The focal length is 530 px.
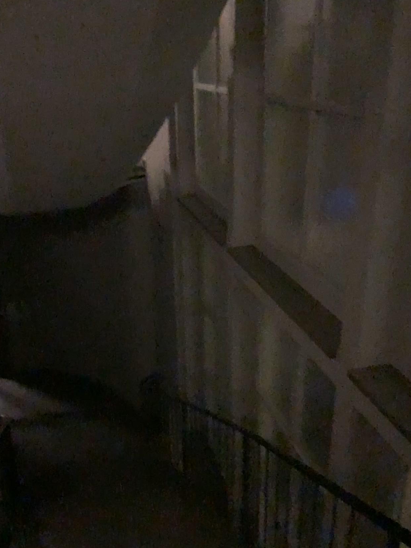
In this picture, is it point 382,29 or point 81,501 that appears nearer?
point 382,29

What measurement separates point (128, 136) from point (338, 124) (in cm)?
201

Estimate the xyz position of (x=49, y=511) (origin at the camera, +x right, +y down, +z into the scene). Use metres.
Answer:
(-1.34, 2.03, 4.49)

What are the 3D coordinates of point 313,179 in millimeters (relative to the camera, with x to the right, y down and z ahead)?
(574, -504, 2854)

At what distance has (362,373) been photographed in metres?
2.27

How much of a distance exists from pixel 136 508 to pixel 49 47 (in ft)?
11.7

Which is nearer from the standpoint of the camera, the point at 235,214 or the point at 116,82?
the point at 116,82

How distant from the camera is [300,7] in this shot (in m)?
2.98

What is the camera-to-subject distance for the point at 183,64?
3.05 metres

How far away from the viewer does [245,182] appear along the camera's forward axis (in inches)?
140

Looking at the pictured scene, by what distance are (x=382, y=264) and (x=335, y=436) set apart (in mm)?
852

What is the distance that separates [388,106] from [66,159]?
275 centimetres

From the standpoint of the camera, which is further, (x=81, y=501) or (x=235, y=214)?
(x=81, y=501)

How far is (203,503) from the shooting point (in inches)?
171

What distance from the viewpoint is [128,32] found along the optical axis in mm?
2445

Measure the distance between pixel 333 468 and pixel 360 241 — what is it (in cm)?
110

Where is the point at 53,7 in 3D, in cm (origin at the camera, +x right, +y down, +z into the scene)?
(-62, -108, 217)

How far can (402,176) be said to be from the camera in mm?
1959

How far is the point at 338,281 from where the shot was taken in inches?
100

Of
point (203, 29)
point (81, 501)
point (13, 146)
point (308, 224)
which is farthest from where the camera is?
point (81, 501)

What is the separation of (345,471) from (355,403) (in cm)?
41

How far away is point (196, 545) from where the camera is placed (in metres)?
3.57

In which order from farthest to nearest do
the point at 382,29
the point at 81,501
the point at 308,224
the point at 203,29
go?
1. the point at 81,501
2. the point at 308,224
3. the point at 203,29
4. the point at 382,29
